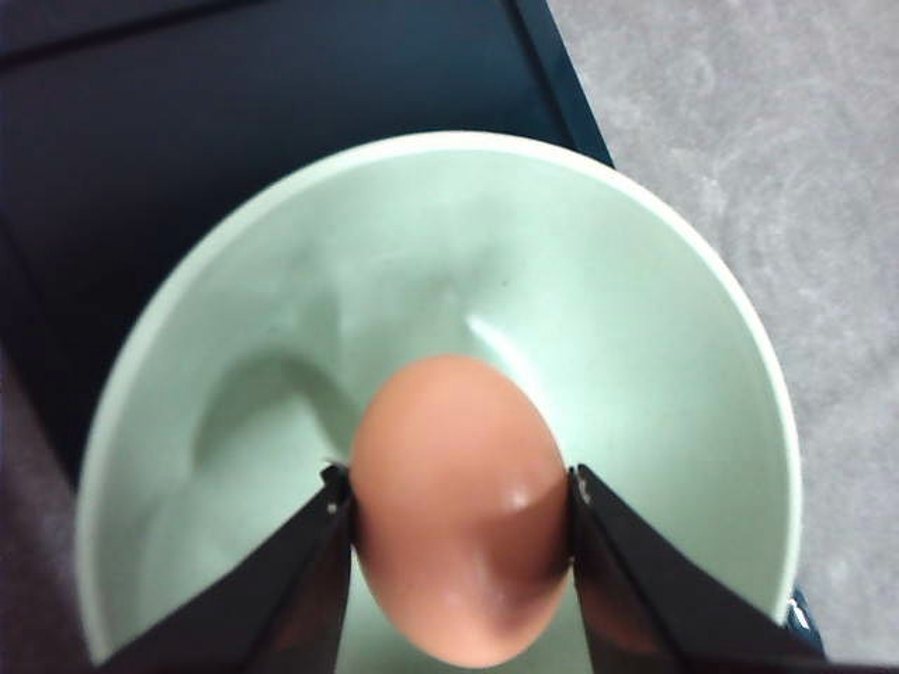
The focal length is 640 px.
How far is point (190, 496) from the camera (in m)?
0.131
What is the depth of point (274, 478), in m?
0.150
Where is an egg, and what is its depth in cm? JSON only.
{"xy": [460, 485], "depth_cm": 10.7}
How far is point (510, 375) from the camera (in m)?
0.172
